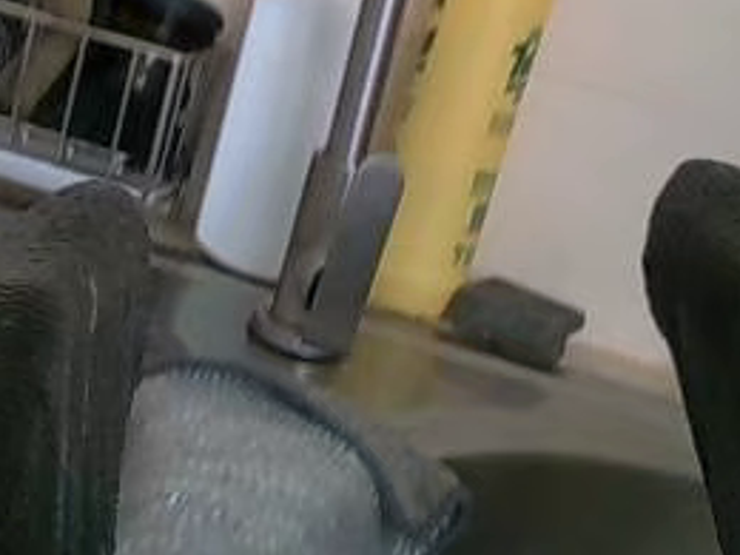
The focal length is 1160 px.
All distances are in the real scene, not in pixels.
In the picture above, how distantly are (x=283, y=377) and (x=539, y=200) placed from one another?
0.202 m

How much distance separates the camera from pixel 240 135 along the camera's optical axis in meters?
0.477

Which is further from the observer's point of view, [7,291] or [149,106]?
[149,106]

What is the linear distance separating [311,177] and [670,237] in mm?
334

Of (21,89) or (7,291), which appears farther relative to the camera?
(21,89)

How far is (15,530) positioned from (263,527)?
0.243 metres

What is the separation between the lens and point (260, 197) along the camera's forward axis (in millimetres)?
479

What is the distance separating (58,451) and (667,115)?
0.489 m

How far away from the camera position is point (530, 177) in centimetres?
53.3

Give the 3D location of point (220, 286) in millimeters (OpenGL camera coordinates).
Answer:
(-61, -3, -472)

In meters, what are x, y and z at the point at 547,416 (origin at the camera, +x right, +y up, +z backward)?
(0.067, -0.052, -0.454)

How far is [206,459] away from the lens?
32.1 cm

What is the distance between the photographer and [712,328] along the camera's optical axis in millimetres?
88

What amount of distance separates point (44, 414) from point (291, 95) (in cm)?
41.4

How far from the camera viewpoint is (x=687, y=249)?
0.093 meters

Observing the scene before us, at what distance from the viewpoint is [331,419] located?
364 mm

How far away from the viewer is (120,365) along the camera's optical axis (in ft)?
0.266

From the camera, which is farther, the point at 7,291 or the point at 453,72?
the point at 453,72

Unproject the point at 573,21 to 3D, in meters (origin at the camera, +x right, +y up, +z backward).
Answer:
(0.092, 0.116, -0.516)

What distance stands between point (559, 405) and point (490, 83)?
132 mm

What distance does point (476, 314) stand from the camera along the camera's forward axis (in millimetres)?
497
